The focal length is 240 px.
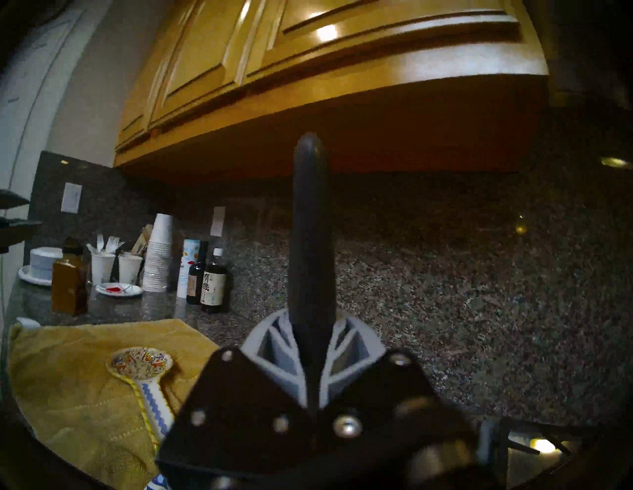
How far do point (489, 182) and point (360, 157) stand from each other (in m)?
0.258

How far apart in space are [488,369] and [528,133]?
402 mm

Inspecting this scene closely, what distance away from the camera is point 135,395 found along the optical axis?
286 mm

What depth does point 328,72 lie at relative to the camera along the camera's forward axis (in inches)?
12.22

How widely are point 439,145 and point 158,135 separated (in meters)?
0.708

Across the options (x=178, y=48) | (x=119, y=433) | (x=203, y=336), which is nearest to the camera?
(x=119, y=433)

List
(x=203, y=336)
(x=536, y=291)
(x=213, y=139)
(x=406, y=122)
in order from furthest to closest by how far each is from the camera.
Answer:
(x=203, y=336), (x=213, y=139), (x=536, y=291), (x=406, y=122)

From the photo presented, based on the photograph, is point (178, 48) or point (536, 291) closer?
point (536, 291)

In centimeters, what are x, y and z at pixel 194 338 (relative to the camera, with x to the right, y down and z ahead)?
(-26.9, 22.0, 52.4)

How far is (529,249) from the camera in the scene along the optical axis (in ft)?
1.224

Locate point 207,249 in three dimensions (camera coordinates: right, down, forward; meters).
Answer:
(-0.367, 0.023, 0.822)

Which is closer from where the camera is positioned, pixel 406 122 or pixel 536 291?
pixel 406 122

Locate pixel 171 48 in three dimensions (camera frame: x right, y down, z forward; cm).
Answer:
(-46.0, -64.0, 65.4)

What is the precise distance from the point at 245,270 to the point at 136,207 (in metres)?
0.670

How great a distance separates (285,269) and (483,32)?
24.50 inches

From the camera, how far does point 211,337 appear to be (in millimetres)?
571

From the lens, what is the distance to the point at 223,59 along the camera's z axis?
1.425ft

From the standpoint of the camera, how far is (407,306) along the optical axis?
0.487m

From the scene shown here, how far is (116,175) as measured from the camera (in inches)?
35.85

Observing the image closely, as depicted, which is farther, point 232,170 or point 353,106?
point 232,170

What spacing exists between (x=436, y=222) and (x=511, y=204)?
142mm

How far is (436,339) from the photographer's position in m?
0.448

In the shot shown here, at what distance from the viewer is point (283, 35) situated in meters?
0.348
